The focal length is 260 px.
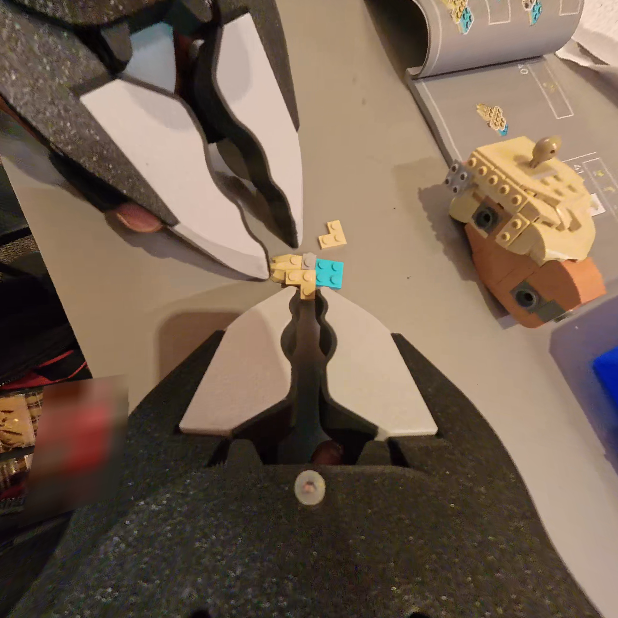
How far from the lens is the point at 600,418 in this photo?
0.522 feet

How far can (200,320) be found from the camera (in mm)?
143

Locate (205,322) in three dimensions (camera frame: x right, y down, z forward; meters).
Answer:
(-0.057, 0.007, 0.143)

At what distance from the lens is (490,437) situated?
0.063 metres

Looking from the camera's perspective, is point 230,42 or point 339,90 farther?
point 339,90

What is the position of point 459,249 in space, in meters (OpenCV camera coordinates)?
(0.100, -0.039, 0.172)

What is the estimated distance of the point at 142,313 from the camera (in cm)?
14.0

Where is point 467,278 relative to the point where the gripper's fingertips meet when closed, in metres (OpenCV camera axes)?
(0.103, -0.010, 0.025)

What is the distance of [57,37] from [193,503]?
4.54 inches

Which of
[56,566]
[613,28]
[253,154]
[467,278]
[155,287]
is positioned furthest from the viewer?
[613,28]

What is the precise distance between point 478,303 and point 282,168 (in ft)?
0.469

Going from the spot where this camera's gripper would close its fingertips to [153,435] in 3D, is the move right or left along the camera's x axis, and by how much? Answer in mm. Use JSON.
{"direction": "left", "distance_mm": 37}

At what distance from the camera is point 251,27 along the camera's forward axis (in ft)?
0.315

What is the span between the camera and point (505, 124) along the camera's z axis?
0.195 metres

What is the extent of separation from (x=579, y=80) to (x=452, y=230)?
7.86 inches

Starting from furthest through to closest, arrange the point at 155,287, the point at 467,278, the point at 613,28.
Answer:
1. the point at 613,28
2. the point at 467,278
3. the point at 155,287

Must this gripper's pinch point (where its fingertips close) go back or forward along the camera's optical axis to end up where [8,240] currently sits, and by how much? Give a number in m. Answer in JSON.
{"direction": "forward", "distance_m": 0.101}

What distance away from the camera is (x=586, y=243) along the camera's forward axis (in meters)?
0.125

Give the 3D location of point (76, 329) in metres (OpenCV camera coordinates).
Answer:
(-0.120, 0.011, 0.134)

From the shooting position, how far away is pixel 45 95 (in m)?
0.068

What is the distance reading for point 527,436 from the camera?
151 millimetres

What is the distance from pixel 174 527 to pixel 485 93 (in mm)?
299

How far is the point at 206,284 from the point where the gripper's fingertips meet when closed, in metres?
0.058

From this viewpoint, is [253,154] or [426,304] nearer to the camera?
[253,154]

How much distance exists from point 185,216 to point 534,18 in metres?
0.275

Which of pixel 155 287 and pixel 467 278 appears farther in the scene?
pixel 467 278

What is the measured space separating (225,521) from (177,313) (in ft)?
0.387
